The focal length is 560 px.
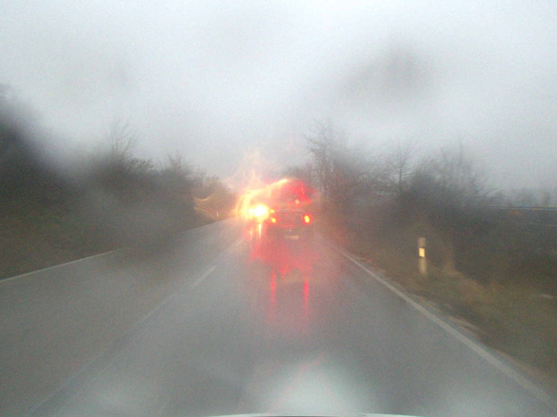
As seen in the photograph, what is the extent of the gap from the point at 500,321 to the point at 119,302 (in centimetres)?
570

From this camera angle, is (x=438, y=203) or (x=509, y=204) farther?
(x=438, y=203)

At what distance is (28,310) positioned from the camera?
8596 millimetres

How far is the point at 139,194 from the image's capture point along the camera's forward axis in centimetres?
4316

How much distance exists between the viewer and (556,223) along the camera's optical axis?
46.0ft

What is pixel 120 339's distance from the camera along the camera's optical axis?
6.71 m

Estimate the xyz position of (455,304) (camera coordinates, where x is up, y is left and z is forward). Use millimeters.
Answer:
(-1502, -2885, 9100)

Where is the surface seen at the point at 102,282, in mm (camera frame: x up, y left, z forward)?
(-1458, 3637, 11739)

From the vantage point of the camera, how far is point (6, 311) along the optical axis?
8.41 meters

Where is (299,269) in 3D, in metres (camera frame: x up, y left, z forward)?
(-1.94, -0.72, 18.57)

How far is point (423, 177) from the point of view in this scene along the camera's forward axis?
83.9 feet

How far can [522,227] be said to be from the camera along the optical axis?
1535 centimetres

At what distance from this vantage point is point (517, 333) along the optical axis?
690 centimetres

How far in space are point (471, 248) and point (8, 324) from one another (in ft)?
43.1

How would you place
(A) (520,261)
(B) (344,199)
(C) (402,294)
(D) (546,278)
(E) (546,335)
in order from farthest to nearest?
(B) (344,199) > (A) (520,261) > (D) (546,278) > (C) (402,294) > (E) (546,335)

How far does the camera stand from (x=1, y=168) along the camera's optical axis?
21.4 metres

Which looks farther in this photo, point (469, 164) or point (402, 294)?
point (469, 164)

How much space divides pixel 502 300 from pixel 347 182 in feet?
121

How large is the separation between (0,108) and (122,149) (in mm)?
13020

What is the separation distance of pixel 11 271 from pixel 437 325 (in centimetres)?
902

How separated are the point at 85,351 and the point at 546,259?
436 inches

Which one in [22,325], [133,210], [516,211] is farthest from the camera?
[133,210]
